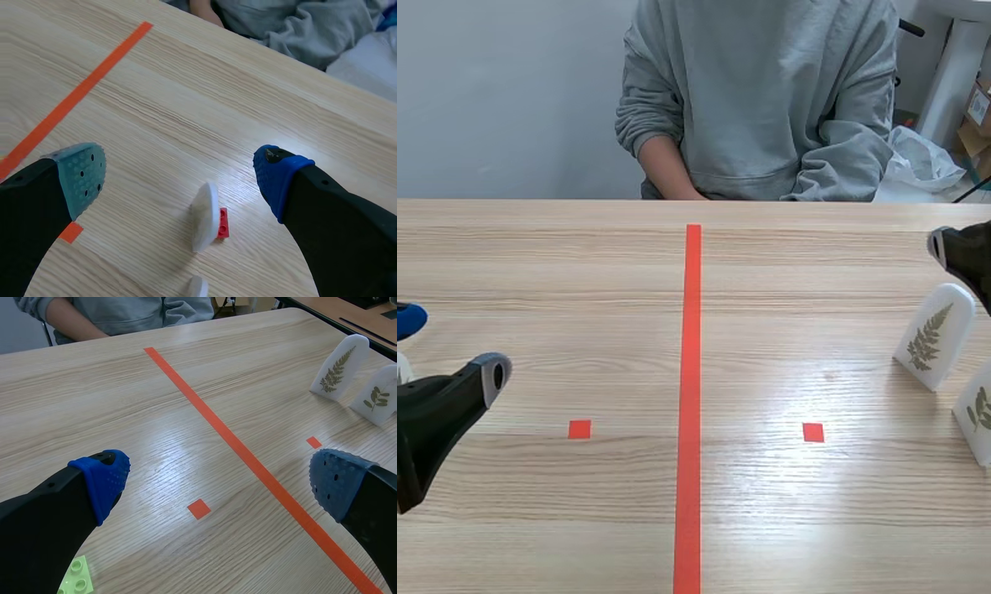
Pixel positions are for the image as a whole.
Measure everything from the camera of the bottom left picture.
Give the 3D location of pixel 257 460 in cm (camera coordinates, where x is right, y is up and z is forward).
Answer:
(7.7, -1.4, 33.2)

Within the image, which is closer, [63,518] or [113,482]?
[63,518]

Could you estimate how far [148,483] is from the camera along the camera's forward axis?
28.8cm

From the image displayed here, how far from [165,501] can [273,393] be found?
28.3 cm

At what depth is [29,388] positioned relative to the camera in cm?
35.6

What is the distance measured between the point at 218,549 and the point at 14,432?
28.7cm

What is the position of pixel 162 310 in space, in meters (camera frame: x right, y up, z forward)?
(-0.117, 0.434, 0.748)

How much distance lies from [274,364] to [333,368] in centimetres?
11.8

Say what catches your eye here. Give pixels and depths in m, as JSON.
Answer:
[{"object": "green brick", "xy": [77, 577], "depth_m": 0.211}]

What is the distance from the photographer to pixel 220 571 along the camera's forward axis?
239 millimetres

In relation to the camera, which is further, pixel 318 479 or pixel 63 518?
pixel 318 479

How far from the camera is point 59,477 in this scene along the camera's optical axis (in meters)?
0.08

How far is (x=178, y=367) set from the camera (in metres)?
0.44

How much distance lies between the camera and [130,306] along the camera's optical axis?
0.65 m

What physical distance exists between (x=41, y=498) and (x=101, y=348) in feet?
1.47

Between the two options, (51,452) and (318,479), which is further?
(51,452)

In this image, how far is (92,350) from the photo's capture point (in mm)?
437

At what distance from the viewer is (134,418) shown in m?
0.35
